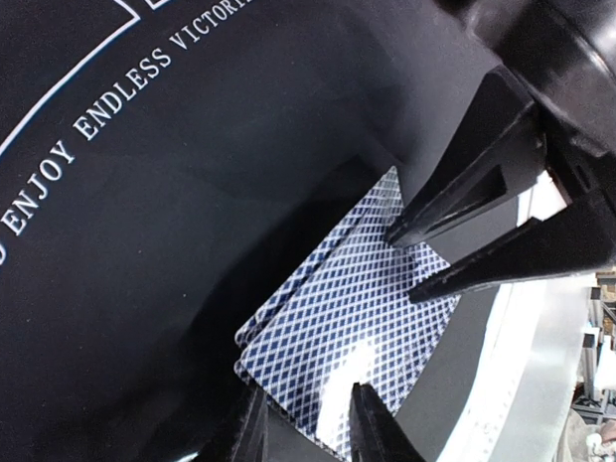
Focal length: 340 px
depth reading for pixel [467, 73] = 0.215 m
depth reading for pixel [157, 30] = 0.092 m
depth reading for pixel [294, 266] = 0.120 m
